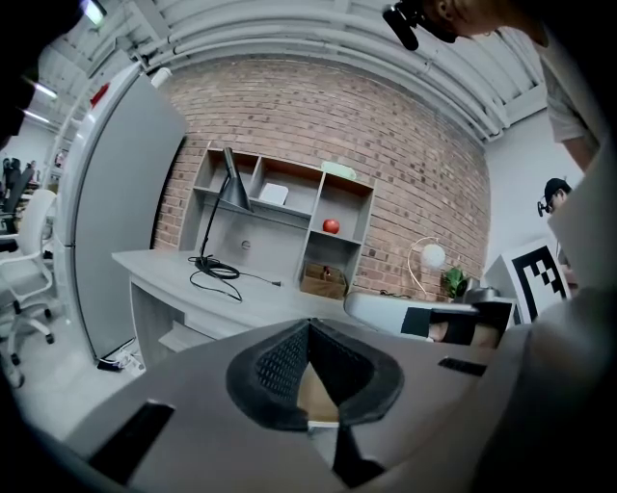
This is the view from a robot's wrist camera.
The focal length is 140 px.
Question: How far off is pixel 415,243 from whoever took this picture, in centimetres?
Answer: 80.3

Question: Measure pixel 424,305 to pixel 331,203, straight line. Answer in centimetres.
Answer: 74.1

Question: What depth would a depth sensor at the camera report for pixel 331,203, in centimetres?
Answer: 76.0

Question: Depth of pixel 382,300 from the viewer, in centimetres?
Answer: 9.2

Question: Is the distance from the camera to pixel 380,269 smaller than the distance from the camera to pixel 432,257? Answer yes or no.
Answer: No

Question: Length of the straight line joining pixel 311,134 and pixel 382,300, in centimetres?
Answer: 97.6

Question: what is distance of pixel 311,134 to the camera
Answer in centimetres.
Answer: 75.0

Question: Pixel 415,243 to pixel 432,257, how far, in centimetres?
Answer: 22.1

